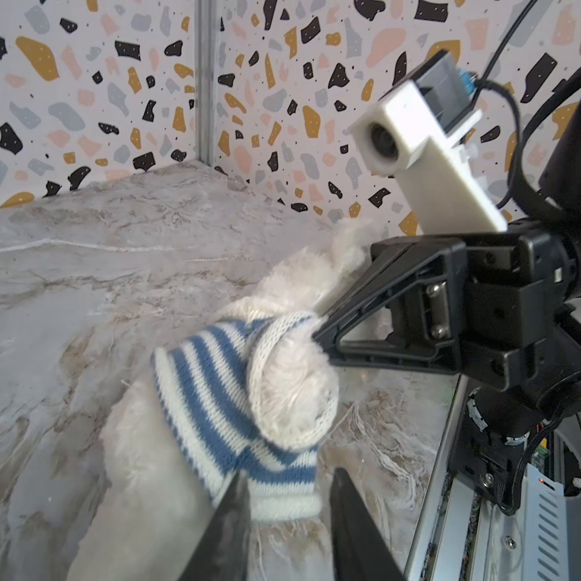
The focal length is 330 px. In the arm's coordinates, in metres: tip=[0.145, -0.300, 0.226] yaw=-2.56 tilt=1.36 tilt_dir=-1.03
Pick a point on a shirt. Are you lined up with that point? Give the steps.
Shirt: at (213, 392)
Spot straight below the gripper: below the picture
Gap right in the picture ≈ -0.028 m
Gap up in the picture ≈ 0.056 m
Picture right, in the arm's axes = (cos(yaw), sin(yaw)) = (cos(-2.56), sin(-2.56)) = (-0.836, -0.549)
Picture up, in the arm's axes = (-sin(yaw), cos(yaw)) = (0.549, -0.836)
Move = gap right × picture right + gap up × picture up = -0.028 × (-0.836, -0.549) + 0.056 × (0.549, -0.836) = (0.054, -0.031) m
Goal = tip + move = (0.145, -0.300) + (0.054, -0.031) = (0.199, -0.331) m
Length of the move = √(0.054² + (-0.031)²) = 0.062 m
Lined up (within 0.02 m)? 0.062 ≥ 0.02, so no
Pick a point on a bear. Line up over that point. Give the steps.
Bear: at (142, 453)
Spot straight below the gripper: below the picture
Gap right in the picture ≈ -0.057 m
Gap up in the picture ≈ 0.037 m
Picture right, in the arm's axes = (cos(yaw), sin(yaw)) = (cos(-2.56), sin(-2.56)) = (-0.836, -0.549)
Picture up, in the arm's axes = (-sin(yaw), cos(yaw)) = (0.549, -0.836)
Move = gap right × picture right + gap up × picture up = -0.057 × (-0.836, -0.549) + 0.037 × (0.549, -0.836) = (0.068, 0.000) m
Goal = tip + move = (0.145, -0.300) + (0.068, 0.000) = (0.213, -0.300) m
Length of the move = √(0.068² + 0.000²) = 0.068 m
Lined up before the move (within 0.02 m)? 0.068 ≥ 0.02, so no
